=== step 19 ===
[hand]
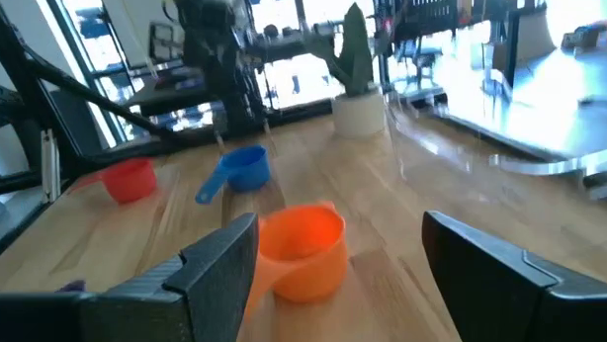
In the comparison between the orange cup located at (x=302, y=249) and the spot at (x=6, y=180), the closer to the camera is the orange cup located at (x=302, y=249).
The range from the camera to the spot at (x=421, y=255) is 308 mm.
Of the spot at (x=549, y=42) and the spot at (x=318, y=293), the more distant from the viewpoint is the spot at (x=549, y=42).
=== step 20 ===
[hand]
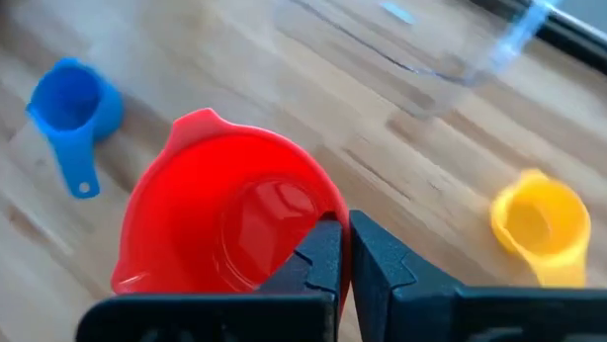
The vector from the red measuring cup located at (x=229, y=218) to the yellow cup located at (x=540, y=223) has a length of 303 mm.
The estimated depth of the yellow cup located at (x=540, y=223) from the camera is 298 mm.
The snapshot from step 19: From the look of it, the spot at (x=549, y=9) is 2939 mm from the camera.
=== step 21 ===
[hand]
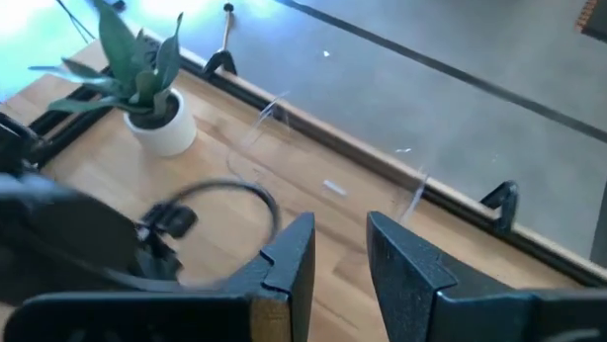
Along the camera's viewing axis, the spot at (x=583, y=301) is 34 mm out.
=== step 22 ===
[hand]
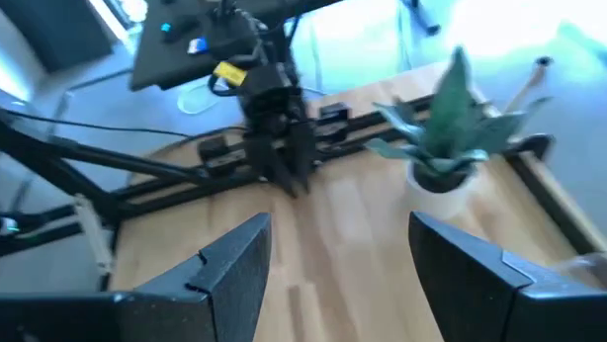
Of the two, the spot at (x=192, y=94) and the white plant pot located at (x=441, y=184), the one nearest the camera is the white plant pot located at (x=441, y=184).
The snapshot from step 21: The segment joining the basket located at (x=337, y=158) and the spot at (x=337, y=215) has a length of 106 mm.
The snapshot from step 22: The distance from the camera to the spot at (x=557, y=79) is 1683 mm.
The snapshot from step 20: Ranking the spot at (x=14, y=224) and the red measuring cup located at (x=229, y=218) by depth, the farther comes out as the spot at (x=14, y=224).
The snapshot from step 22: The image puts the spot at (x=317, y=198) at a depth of 584 mm.
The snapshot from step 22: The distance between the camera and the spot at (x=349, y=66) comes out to 2069 mm.
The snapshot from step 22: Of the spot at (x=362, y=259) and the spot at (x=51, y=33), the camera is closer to the spot at (x=362, y=259).
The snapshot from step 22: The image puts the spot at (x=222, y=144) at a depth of 637 mm.
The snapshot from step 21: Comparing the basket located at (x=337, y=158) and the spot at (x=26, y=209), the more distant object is the basket located at (x=337, y=158).
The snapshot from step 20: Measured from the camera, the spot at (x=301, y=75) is 361 mm away.
